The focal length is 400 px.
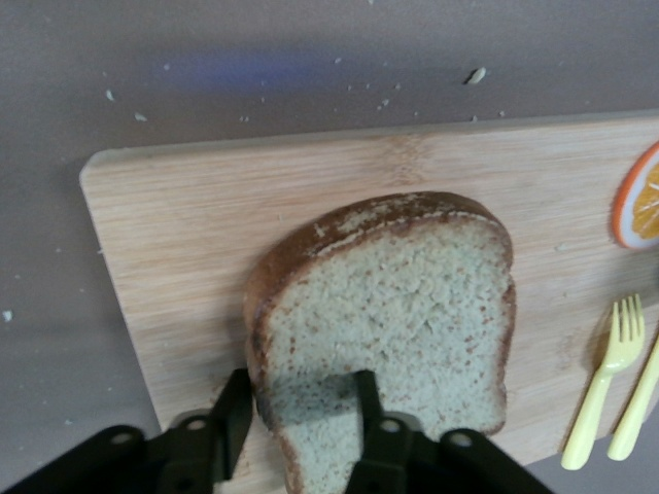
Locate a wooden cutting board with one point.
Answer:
(197, 226)

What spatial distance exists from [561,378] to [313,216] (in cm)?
19.5

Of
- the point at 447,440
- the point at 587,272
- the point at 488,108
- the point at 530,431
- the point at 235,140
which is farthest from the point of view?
the point at 530,431

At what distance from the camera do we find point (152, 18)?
0.108 meters

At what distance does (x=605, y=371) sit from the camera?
0.750ft

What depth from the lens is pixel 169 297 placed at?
13.3cm

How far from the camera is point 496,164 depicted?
0.484 feet

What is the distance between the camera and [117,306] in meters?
0.144

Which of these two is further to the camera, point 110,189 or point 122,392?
point 122,392

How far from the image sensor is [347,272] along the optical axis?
13.0cm

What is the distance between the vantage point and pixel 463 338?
0.161 meters

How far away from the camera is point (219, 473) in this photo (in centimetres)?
11.8

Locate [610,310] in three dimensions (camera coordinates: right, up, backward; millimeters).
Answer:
(152, -34, -216)

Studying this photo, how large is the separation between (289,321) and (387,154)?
0.064 m

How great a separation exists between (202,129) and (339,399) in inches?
4.37

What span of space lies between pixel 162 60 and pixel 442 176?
0.319 ft

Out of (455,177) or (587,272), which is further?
(587,272)

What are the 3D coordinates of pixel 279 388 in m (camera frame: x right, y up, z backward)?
(-0.019, -0.051, -0.144)
